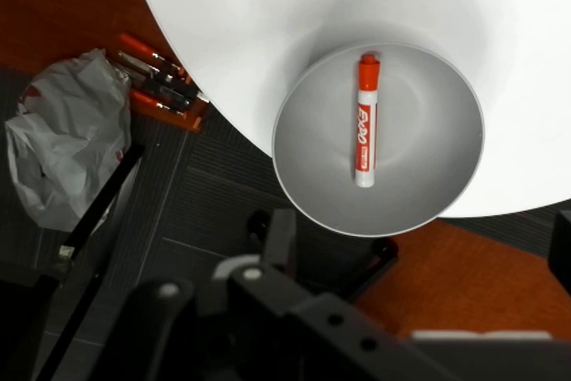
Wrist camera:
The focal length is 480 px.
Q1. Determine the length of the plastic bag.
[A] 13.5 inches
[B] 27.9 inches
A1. A

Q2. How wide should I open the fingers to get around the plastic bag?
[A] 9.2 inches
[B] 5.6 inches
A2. A

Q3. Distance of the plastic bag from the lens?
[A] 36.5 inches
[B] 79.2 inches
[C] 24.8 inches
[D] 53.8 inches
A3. A

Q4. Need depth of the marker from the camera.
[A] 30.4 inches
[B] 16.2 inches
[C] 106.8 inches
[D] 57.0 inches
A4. B

